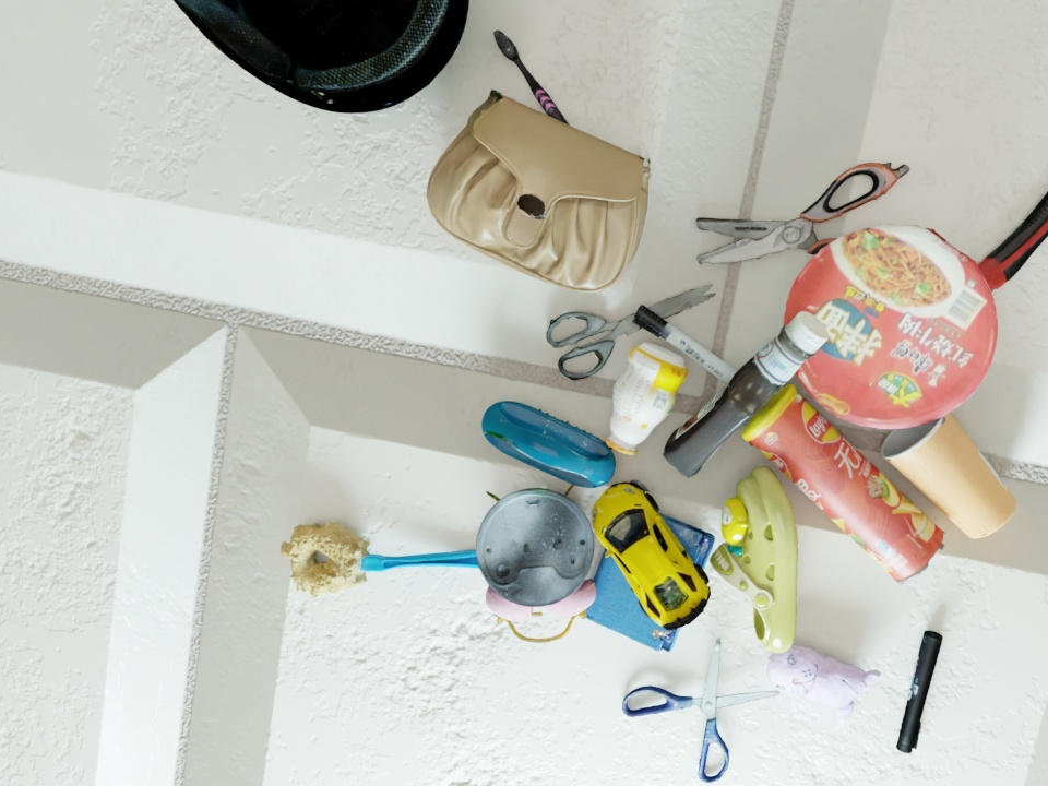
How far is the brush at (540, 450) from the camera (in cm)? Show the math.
Edge pixels: (483, 414), (613, 474)
Real size parallel to the image plane: about 14.3 cm
Size in pixels = sqrt((613 - 483)^2 + (474 - 414)^2) = 143 px
Focal length: about 1000 px
Depth = focal length * real size / size in pixels = 1000 * 14.3 / 143 = 100.0 cm
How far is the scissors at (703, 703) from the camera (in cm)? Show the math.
Edge pixels: (630, 690), (725, 772)
Real size parallel to the image plane: about 13.1 cm
Size in pixels = sqrt((725 - 630)^2 + (772 - 690)^2) = 125 px
Depth = focal length * real size / size in pixels = 1000 * 13.1 / 125 = 104.8 cm
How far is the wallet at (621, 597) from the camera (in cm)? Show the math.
Edge pixels: (669, 517), (624, 636)
Real size parallel to the image plane: about 13.1 cm
Size in pixels = sqrt((669 - 624)^2 + (636 - 517)^2) = 127 px
Depth = focal length * real size / size in pixels = 1000 * 13.1 / 127 = 103.1 cm
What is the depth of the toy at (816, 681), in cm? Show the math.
Edge pixels: (768, 659), (862, 692)
Real size parallel to the image plane: about 10.3 cm
Size in pixels = sqrt((862 - 768)^2 + (692 - 659)^2) = 100 px
Depth = focal length * real size / size in pixels = 1000 * 10.3 / 100 = 103.0 cm
